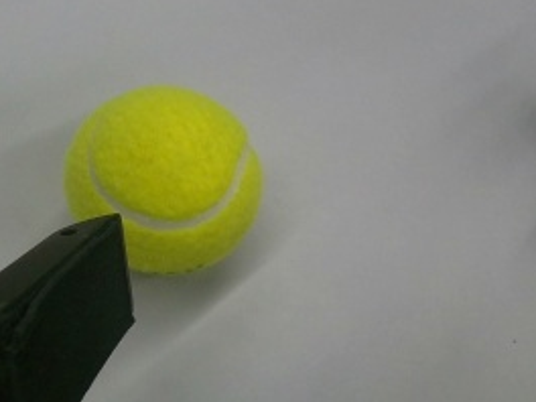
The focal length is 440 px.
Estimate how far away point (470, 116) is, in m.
0.289
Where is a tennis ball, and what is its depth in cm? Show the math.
Pixel: (163, 163)
Endpoints: (95, 111), (237, 242)
Size in the image = √((237 - 95)² + (242 - 111)²) = 193 px
Actual size ≈ 6.1 cm
Depth = focal length · actual size / size in the image = 440 · 6.1 / 193 = 13.9 cm
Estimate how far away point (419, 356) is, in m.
0.198
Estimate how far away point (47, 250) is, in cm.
7.5
